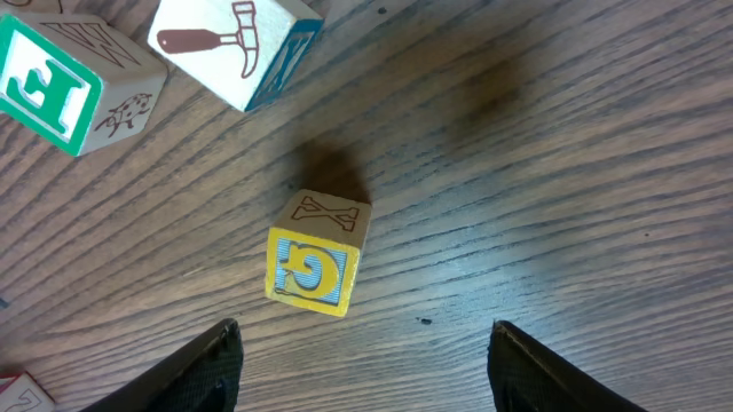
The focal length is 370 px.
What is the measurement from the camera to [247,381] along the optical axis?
7.75 inches

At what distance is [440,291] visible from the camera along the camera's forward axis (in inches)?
6.02

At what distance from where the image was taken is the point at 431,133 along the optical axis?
12.5cm

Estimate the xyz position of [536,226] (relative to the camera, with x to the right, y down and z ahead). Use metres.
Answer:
(0.063, 0.008, 0.134)

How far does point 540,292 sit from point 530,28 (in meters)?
0.097

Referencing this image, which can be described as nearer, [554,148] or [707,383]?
[554,148]

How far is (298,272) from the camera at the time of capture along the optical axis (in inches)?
4.63

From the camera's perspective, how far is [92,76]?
10.1 cm

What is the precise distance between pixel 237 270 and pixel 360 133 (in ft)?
0.276

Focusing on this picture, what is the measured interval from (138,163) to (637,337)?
21.3cm

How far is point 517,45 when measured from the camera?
110 millimetres

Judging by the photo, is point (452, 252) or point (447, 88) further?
point (452, 252)

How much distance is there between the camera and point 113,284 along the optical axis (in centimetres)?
17.8

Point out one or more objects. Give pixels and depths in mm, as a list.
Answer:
- hammer block [235, 40]: 92 mm

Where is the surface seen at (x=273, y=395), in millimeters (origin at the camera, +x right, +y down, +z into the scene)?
(-48, 103, 199)

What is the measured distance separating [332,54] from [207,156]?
62mm

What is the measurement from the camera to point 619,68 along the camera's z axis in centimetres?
10.8

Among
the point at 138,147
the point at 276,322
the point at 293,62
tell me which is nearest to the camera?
the point at 293,62
